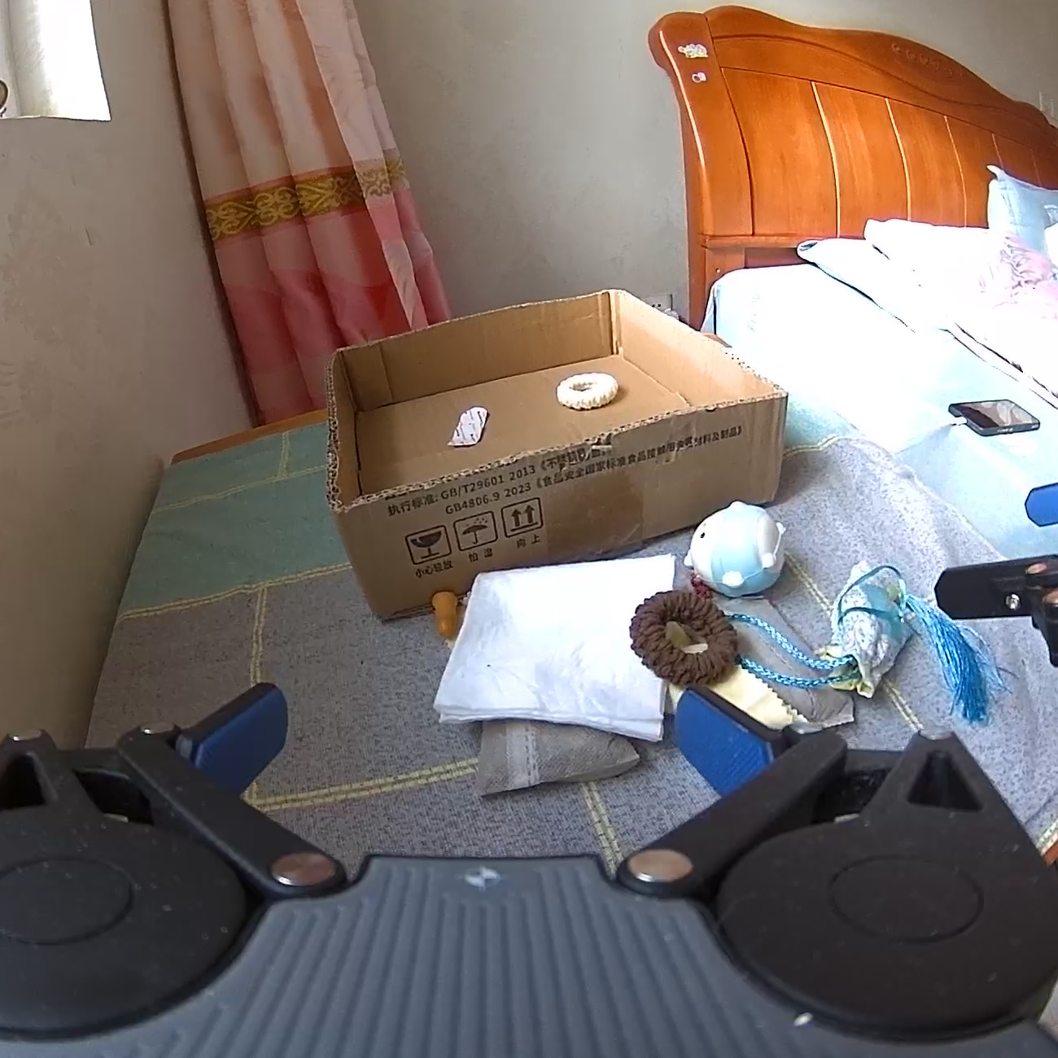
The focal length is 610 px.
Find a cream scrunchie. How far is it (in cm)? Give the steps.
Location: (587, 393)
Opposite edges: (557, 391), (618, 391)
Span in pixels = 618 - 557 = 61 px
Physical span ~ 4.6 cm
Depth = focal length * physical span / span in pixels = 610 * 4.6 / 61 = 46.0 cm
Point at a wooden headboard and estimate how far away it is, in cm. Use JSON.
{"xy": [856, 162], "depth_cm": 99.7}
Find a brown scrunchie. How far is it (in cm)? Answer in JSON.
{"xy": [682, 637], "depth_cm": 24.7}
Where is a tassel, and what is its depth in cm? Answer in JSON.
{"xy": [958, 655], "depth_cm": 22.8}
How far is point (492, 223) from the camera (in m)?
1.166
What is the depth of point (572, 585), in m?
0.280
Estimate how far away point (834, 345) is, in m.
0.803
